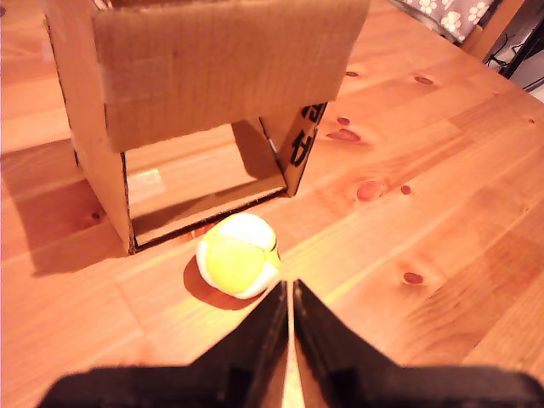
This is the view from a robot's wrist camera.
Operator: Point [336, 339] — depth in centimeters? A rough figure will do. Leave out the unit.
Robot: 9
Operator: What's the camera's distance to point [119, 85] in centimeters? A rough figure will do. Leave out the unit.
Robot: 18
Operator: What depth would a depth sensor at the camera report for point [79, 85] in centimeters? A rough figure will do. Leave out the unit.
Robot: 22
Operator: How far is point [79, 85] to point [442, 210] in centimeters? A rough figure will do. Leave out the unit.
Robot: 33
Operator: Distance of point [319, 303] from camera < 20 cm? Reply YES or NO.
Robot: YES.
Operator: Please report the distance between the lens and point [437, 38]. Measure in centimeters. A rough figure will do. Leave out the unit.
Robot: 63
